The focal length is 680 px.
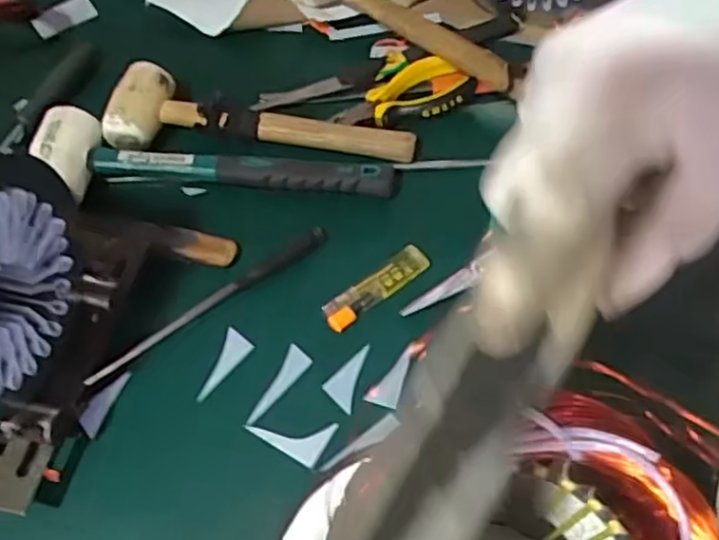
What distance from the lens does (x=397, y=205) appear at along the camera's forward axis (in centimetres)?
54.5

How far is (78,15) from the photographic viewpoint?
0.688 metres

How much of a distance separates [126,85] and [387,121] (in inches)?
8.64

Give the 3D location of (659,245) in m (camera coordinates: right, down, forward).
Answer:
(0.095, -0.008, 0.215)

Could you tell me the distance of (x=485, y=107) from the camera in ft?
1.935

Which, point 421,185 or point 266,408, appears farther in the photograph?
point 421,185

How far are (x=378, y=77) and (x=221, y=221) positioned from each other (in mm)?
203

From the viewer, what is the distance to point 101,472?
17.67 inches

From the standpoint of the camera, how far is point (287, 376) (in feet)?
1.572

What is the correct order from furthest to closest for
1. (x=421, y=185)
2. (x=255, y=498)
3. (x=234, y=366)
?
1. (x=421, y=185)
2. (x=234, y=366)
3. (x=255, y=498)

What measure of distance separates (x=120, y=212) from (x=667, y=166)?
1.452 feet

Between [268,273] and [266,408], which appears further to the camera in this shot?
[268,273]

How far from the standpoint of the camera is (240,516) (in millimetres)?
436

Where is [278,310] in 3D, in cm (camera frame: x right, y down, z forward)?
(-6.0, 3.0, 50.2)

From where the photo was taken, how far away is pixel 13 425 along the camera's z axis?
1.354 feet

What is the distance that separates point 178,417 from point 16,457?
0.327 ft

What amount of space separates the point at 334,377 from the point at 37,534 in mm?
211

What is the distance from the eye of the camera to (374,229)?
535 millimetres

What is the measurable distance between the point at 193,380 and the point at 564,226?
0.353m

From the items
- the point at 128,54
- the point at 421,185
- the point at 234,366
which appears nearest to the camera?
the point at 234,366

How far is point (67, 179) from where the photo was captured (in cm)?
52.8

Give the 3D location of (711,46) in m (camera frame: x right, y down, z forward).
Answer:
(0.107, -0.068, 0.207)
